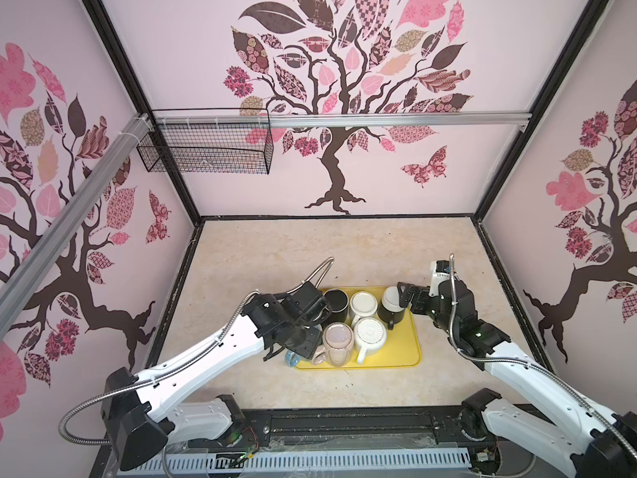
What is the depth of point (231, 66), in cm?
83.7
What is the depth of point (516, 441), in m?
0.576
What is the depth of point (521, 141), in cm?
98.9
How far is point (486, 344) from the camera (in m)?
0.573
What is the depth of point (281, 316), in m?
0.524
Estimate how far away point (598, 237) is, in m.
0.738
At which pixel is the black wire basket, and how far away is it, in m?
(176, 139), 0.966 m
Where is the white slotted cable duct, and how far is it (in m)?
(297, 460), 0.716 m
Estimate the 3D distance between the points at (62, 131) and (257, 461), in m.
0.864
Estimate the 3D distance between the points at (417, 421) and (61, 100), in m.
1.112
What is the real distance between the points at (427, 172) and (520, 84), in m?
0.379
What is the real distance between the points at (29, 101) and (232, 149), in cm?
39.7
